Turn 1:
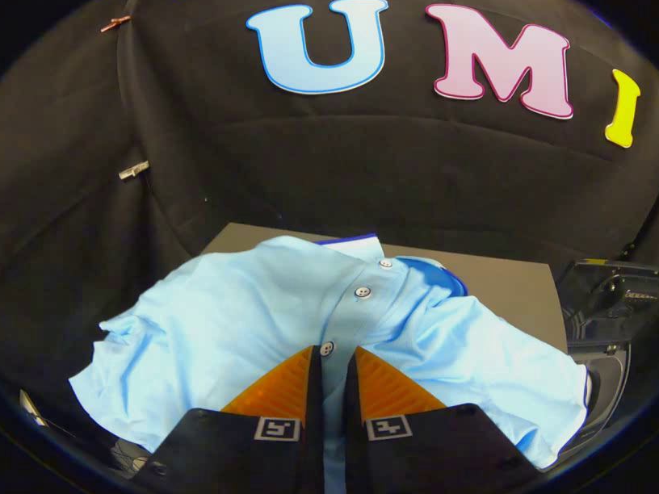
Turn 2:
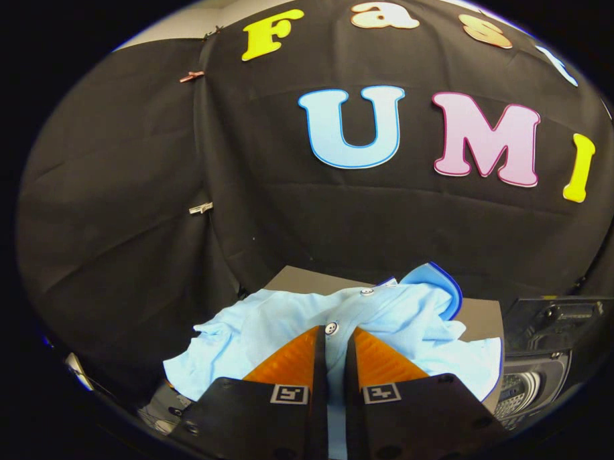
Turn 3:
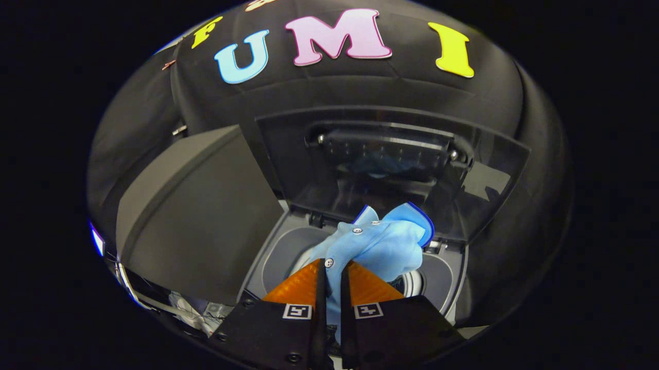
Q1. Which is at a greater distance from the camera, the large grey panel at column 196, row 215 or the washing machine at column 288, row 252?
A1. the washing machine

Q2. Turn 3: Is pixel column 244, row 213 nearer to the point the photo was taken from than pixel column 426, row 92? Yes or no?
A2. yes

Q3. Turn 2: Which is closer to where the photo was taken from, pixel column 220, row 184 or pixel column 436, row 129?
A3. pixel column 436, row 129

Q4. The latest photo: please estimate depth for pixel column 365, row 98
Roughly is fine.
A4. about 541 mm

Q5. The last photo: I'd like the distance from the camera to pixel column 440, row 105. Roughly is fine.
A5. about 465 mm

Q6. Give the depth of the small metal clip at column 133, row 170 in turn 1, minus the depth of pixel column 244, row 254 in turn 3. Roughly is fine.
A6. 364 mm

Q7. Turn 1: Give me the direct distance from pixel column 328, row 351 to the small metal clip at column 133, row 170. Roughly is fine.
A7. about 889 mm

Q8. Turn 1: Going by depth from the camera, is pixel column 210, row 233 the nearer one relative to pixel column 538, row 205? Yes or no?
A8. no

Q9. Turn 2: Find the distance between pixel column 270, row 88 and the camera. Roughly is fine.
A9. about 623 mm

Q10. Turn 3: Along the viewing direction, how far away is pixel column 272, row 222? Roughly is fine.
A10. about 355 mm

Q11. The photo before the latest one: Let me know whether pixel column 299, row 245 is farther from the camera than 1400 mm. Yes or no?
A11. no

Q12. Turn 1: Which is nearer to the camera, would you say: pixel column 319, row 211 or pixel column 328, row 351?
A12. pixel column 328, row 351

